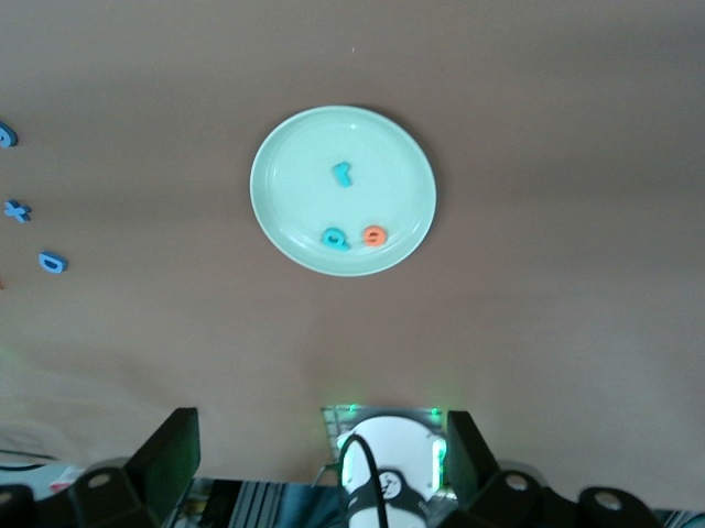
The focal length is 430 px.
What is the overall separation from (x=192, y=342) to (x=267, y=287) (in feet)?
0.595

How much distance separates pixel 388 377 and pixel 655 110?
0.469m

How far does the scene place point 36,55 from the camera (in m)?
0.425

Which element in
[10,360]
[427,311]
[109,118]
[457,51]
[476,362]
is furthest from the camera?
[10,360]

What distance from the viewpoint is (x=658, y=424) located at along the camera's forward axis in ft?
2.111

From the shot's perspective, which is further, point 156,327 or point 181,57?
point 156,327

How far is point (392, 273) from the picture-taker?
1.752 ft

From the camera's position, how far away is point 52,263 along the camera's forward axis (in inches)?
23.08

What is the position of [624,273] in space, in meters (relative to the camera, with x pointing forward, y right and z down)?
(0.494, 0.314, 0.009)

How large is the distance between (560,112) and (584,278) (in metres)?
0.208

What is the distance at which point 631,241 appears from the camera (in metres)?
0.468

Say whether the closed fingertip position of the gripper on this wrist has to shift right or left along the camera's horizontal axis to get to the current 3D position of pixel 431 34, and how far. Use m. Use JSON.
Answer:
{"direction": "right", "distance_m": 0.078}

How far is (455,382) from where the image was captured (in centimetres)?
64.1

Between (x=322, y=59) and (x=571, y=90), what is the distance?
0.230m

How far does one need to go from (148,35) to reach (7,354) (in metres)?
0.642

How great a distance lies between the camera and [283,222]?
1.636 ft

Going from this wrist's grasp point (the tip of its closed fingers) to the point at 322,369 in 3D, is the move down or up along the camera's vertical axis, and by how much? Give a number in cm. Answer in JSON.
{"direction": "down", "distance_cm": 10.0}

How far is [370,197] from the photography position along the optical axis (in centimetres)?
47.2

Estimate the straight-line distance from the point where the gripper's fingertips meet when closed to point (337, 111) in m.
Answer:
0.327

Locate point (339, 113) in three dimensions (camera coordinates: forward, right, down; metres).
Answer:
(0.416, -0.015, -0.149)

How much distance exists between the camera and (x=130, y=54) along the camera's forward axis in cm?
41.3

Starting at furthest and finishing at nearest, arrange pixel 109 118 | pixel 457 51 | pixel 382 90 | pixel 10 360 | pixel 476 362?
pixel 10 360, pixel 476 362, pixel 109 118, pixel 382 90, pixel 457 51

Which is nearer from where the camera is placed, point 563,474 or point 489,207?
point 489,207

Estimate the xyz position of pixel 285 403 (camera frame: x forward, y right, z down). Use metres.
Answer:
(0.721, -0.117, 0.233)

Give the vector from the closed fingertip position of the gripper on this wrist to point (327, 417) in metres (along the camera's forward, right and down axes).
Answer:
(0.569, -0.037, 0.202)

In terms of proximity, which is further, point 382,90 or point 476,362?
point 476,362

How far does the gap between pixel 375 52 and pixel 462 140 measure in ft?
0.391
